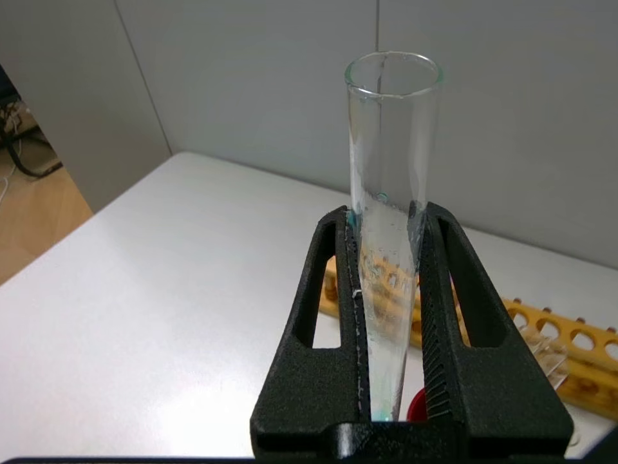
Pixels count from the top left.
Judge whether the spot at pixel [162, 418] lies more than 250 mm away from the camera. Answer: yes
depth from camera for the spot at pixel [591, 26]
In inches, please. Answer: approximately 14.6 in
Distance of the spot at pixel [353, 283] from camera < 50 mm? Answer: no
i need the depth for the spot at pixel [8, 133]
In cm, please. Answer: approximately 232.7 cm
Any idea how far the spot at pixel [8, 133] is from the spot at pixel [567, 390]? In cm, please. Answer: approximately 272.7 cm
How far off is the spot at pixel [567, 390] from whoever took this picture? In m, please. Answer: approximately 0.393 m
